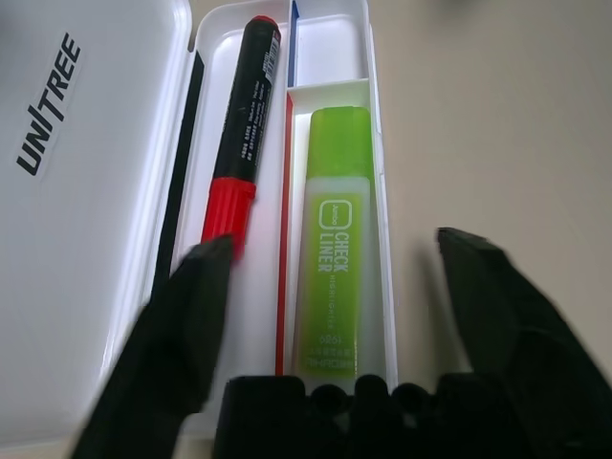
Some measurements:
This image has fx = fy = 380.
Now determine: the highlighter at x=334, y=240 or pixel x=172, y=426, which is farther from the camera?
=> the highlighter at x=334, y=240
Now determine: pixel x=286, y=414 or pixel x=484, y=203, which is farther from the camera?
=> pixel x=484, y=203
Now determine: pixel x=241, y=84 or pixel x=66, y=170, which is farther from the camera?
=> pixel x=241, y=84
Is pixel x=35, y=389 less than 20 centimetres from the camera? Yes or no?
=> yes
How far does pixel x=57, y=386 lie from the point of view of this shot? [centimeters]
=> 10.6 centimetres
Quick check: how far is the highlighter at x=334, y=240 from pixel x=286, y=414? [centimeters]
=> 7.5 centimetres
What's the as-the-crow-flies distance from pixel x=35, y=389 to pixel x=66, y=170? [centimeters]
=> 6.5 centimetres
